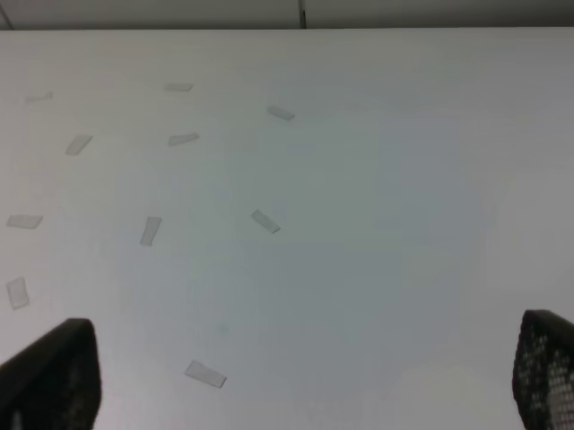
Which is the far one, point (483, 181) or point (102, 75)? Looks like point (102, 75).
How far off is point (338, 100) from whoever took this picture (centimeters)? Roughly 58.5 cm from the viewpoint.
Am I right that point (56, 198) is closer to the camera than point (440, 283), or not? No
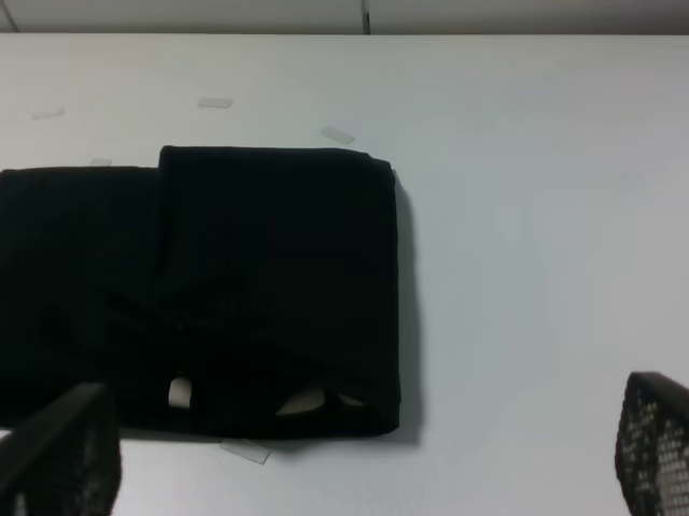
Which is the far one, point (558, 329) or point (356, 38)? Looks like point (356, 38).
How far off is point (241, 237) from whoever took this picture (centimeters)? Roughly 45.3 cm from the viewpoint.
Am I right that point (445, 310) is closer to the camera than point (205, 38), or not? Yes
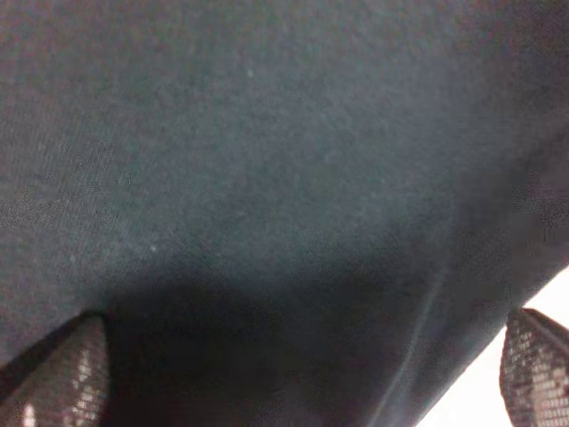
How far off is point (407, 182) from whoever took this picture (centimeters)? Roughly 12.1 cm from the viewpoint.
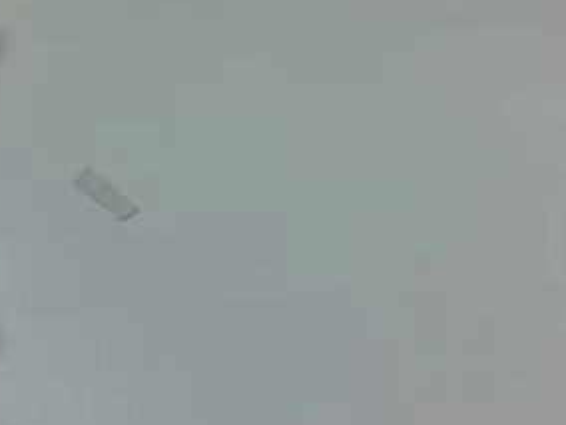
How far off is point (100, 108) from whoever took this picture (centimeters)? Roughly 51.2 cm from the viewpoint.
